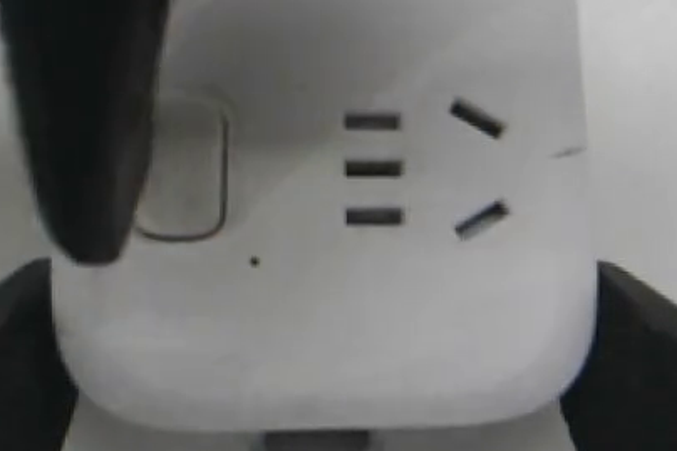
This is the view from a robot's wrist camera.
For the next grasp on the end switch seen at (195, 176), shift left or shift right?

Left

